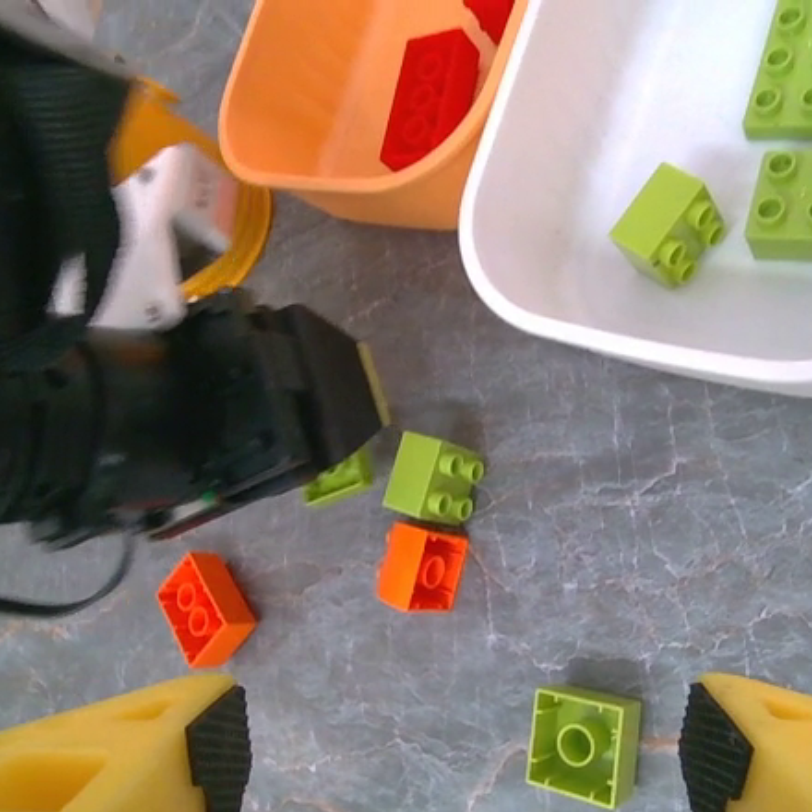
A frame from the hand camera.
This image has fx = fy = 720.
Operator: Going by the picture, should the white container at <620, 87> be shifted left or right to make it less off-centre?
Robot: Left
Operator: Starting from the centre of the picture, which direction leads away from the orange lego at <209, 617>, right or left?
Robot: Right
